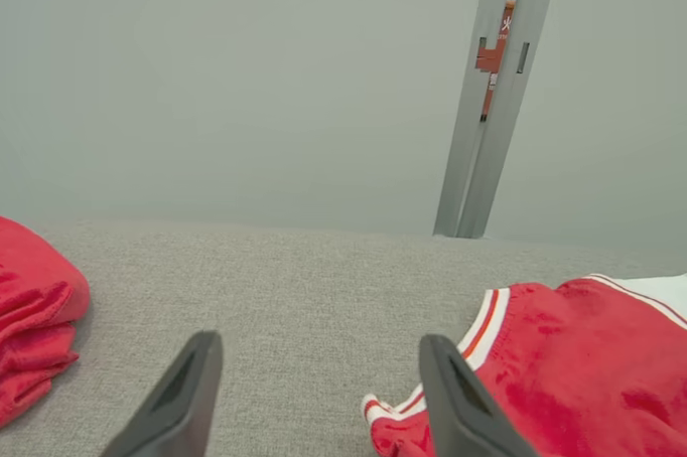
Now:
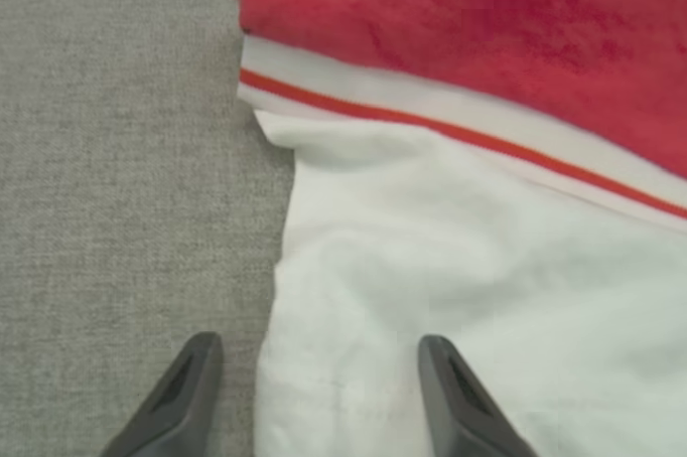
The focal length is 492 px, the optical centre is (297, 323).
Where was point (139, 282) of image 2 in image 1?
out of view
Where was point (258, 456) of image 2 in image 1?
out of view
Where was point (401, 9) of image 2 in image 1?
out of view
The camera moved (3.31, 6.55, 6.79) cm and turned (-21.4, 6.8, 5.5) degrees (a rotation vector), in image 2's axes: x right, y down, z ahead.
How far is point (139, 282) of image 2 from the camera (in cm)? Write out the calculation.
Same point in image 1: out of view, so can't triangulate
Depth by eye ≈ 10.8 cm
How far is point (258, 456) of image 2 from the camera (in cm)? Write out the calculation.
Same point in image 1: out of view, so can't triangulate
Depth by eye ≈ 9.2 cm
